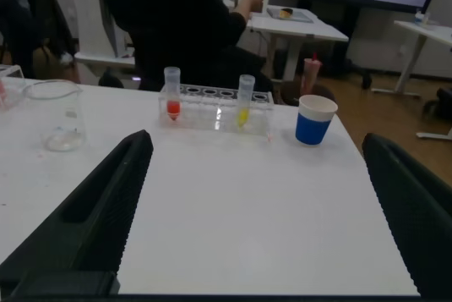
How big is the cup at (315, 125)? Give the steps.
Actual span ≈ 10.6 cm
Opposite edges: (313, 144), (319, 96)
Apparent span = √((319 - 313)² + (144 - 96)²) = 48 px
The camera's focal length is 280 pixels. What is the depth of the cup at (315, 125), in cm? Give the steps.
Distance from the camera = focal length × actual span / apparent span = 280 × 10.6 / 48 = 61.8 cm
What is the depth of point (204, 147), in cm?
54.8
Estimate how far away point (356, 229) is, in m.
0.416
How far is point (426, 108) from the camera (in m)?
2.684
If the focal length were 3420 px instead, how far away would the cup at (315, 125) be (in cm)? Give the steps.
Distance from the camera = focal length × actual span / apparent span = 3420 × 10.6 / 48 = 755.2 cm
